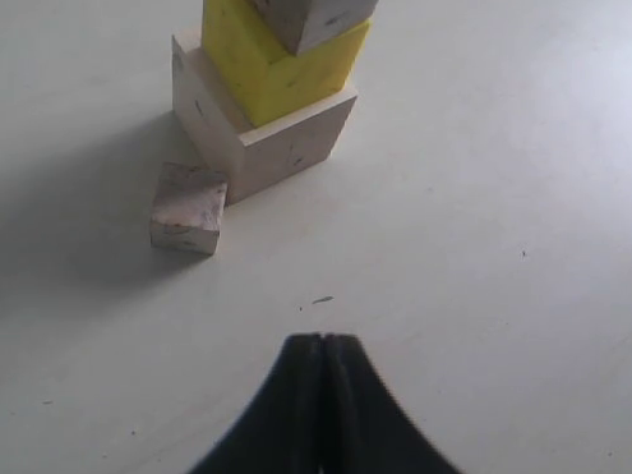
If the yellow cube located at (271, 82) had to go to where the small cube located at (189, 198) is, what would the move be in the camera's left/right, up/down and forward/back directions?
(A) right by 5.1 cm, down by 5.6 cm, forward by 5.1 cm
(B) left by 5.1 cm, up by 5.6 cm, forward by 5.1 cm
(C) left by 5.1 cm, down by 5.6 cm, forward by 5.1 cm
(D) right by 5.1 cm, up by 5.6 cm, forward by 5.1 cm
(C) left by 5.1 cm, down by 5.6 cm, forward by 5.1 cm
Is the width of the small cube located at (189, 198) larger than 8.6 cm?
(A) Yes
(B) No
(B) No
